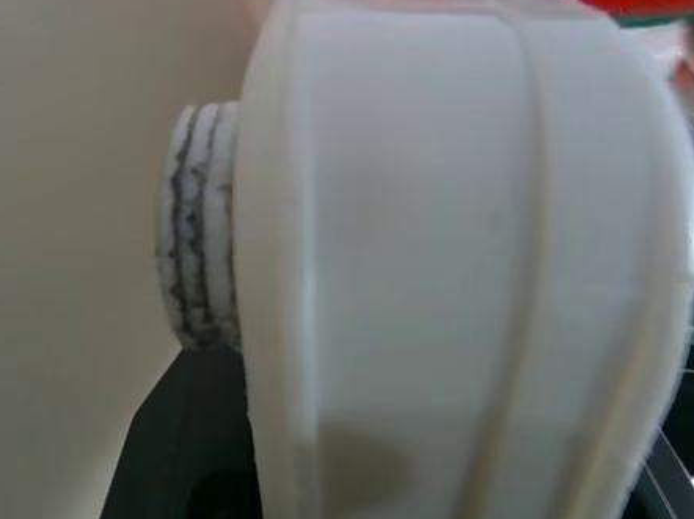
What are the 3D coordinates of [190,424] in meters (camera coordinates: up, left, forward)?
(-0.017, 0.017, 0.066)

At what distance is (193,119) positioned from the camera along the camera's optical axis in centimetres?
5.9

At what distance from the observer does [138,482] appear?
0.061 metres

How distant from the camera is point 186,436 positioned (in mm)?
65

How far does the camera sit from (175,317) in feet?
0.194

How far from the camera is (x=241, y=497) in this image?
2.43 inches

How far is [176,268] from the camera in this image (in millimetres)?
57

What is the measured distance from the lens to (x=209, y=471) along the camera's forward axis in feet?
0.205

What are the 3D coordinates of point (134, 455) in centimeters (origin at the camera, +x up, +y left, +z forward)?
(-2.0, 2.2, 6.3)

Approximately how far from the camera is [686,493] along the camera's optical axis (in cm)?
6.4

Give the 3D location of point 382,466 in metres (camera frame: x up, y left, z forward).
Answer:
(-0.019, -0.003, 0.059)

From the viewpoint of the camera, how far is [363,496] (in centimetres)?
6.0
